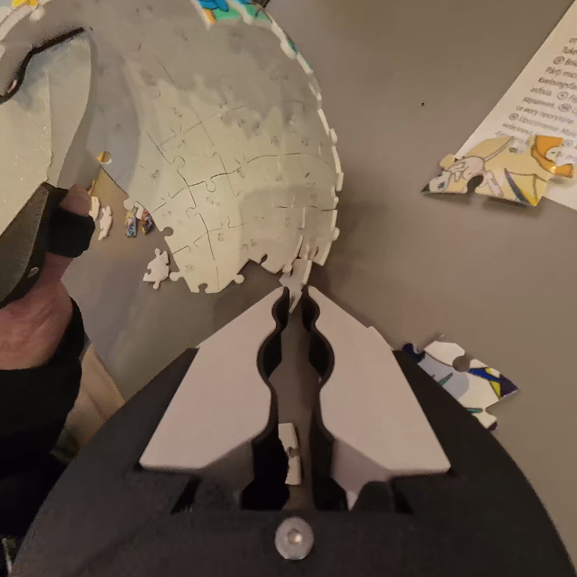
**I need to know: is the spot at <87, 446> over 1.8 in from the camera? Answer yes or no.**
yes

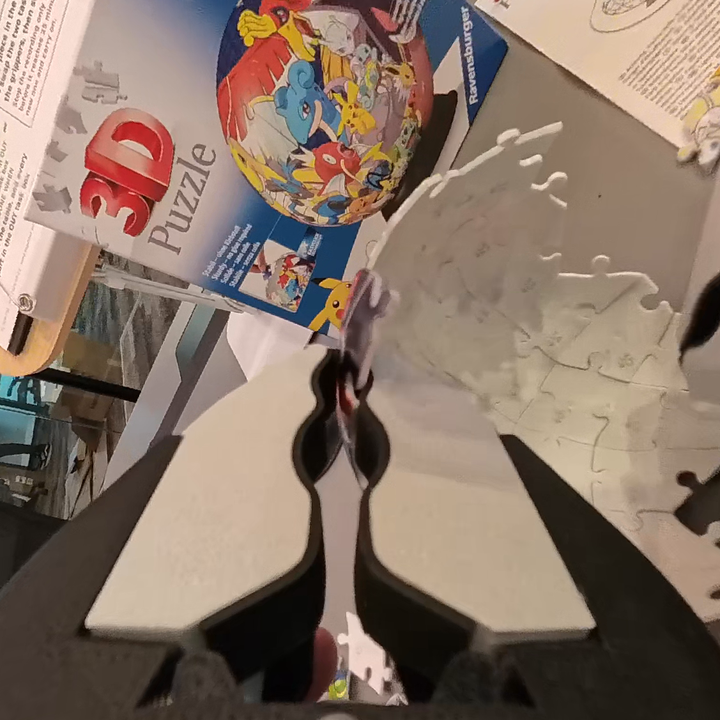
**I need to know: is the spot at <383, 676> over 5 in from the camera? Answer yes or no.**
yes

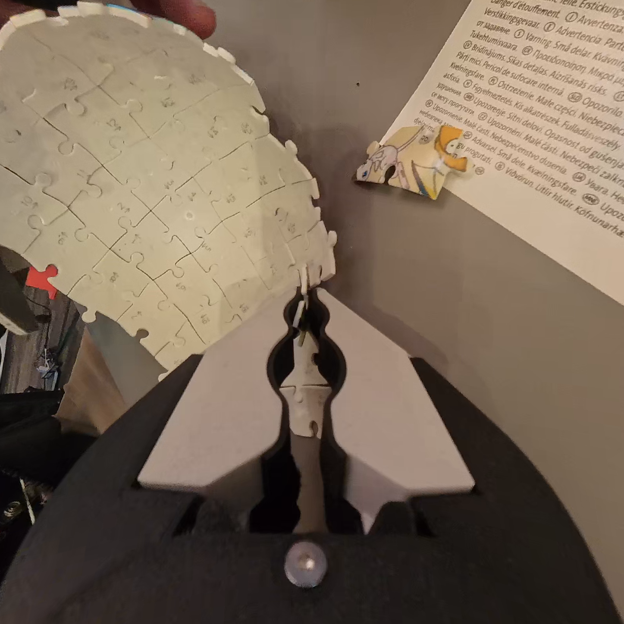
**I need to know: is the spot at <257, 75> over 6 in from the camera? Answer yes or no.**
yes

